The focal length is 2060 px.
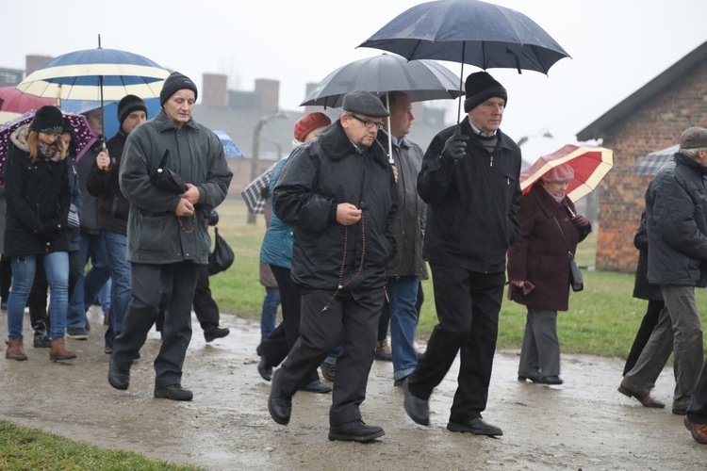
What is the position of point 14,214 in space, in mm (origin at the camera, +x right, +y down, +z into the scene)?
(-2758, -173, 16797)

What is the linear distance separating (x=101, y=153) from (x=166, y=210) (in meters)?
3.32

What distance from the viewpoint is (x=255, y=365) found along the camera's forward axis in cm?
1777

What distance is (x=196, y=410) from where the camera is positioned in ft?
44.2

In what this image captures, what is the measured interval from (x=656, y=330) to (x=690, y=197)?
5.29 ft

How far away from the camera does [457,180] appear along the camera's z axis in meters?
12.4

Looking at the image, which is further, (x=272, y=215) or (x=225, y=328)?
(x=225, y=328)

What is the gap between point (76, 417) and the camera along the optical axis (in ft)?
41.8

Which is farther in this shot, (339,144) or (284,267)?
(284,267)

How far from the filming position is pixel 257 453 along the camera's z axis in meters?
11.1

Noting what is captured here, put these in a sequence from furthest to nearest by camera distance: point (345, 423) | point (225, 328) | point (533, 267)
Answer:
point (225, 328) → point (533, 267) → point (345, 423)

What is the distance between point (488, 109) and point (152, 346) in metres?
7.51

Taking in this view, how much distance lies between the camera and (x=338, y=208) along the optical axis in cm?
1169

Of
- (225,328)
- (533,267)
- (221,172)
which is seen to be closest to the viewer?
(221,172)

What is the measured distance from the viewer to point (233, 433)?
39.6ft

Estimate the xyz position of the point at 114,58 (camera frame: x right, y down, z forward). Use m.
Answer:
(-1.96, -1.45, 16.95)

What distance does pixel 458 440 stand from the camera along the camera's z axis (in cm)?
1206

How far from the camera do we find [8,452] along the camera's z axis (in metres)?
10.5

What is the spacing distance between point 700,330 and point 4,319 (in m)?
9.64

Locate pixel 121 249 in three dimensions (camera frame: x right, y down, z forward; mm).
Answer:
(-2036, 120, 18090)

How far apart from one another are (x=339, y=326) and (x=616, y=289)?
23.2 meters

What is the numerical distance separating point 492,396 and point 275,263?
2122 mm
